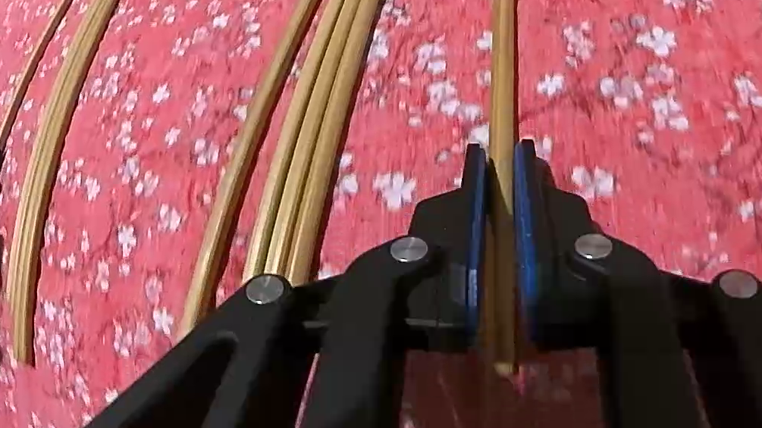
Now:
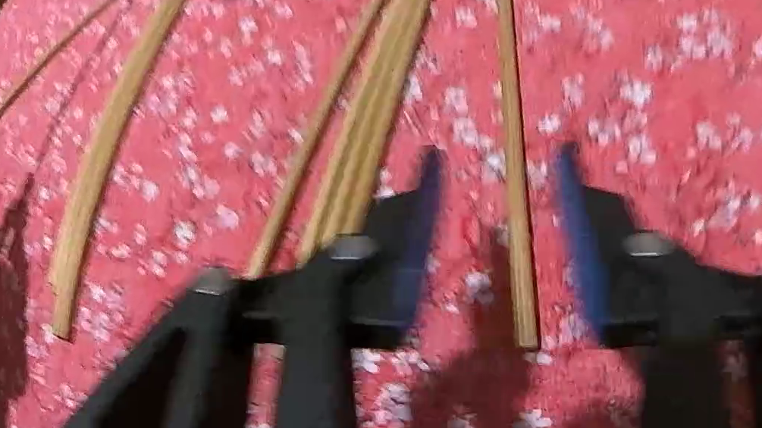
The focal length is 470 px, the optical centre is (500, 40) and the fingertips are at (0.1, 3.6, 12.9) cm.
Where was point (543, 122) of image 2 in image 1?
[542, 81]
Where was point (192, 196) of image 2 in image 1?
[133, 194]
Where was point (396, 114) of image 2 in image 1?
[358, 80]
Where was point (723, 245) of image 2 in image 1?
out of view
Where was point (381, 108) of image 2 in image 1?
[339, 75]
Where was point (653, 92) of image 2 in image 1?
[678, 40]
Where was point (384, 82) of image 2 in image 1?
[343, 43]
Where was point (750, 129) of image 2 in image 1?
out of view
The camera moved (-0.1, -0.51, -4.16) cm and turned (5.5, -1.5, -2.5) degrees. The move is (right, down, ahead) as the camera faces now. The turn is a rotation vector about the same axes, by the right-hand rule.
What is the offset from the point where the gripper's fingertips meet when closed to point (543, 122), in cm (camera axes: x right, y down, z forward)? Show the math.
In image 1: (542, 81)
Lens distortion: small
Corrected for the turn = (542, 81) rotated by (-5.5, 1.5, 2.5) degrees = (552, 129)
Parallax in x = 552 - 543 = 9 px, too small to triangulate
Estimated depth: about 18.6 cm
Right of the camera = (x - centre x) * depth / focal length = (543 - 500) * 18.6 / 470 = 1.7 cm
Down from the camera = (y - centre y) * depth / focal length = (122 - 40) * 18.6 / 470 = 3.2 cm
Offset = (right, down, depth) - fingertips = (1.7, 3.2, 18.6) - (0.1, 3.6, 12.9) = (1.6, -0.4, 5.7) cm
Between the fingers? no
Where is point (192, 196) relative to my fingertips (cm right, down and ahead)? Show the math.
In image 1: (133, 194)
Lens distortion: too large to triangulate
Estimated depth: about 17.4 cm
Right of the camera: about -14.2 cm
Down from the camera: about 7.2 cm
Offset = (right, down, depth) - fingertips = (-14.2, 7.2, 17.4) - (0.1, 3.6, 12.9) = (-14.3, 3.6, 4.5) cm
Between the fingers? no
